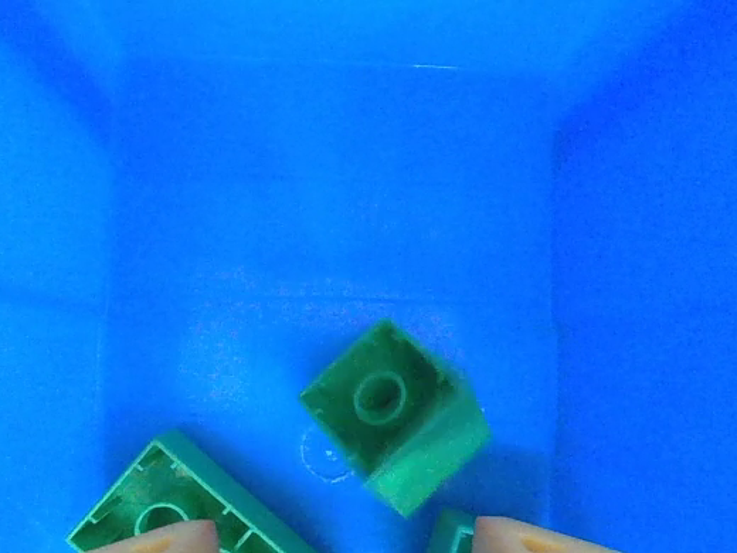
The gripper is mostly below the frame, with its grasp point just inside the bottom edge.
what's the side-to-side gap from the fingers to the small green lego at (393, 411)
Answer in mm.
From here, 12 mm right.

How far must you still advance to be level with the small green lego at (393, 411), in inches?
That'd be 1.9 in.

